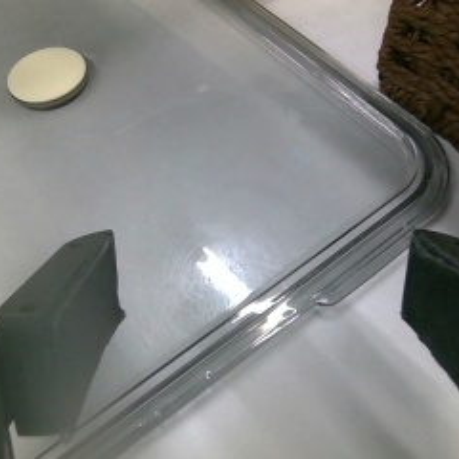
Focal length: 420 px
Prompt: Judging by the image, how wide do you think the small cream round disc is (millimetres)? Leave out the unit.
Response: 37

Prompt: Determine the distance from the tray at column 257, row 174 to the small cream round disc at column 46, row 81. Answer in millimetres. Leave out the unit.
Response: 104

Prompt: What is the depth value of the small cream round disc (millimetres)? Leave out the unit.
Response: 182

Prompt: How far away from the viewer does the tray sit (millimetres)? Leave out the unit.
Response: 154

